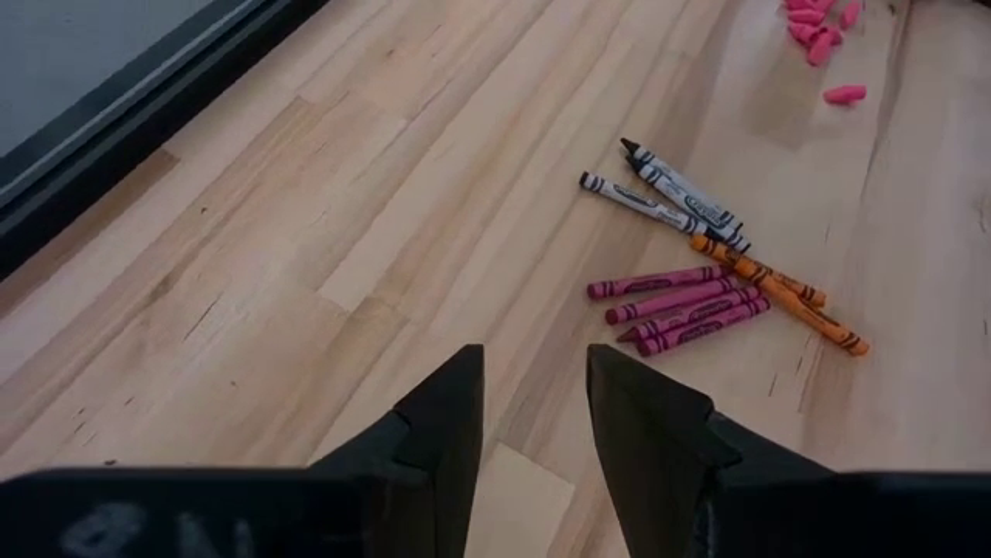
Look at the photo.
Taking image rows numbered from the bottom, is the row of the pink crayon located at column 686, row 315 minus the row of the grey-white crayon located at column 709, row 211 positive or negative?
negative

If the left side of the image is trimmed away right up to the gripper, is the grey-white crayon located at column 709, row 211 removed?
no

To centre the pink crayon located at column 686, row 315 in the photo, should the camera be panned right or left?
right

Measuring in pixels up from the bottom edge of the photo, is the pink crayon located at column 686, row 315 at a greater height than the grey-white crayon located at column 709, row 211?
no

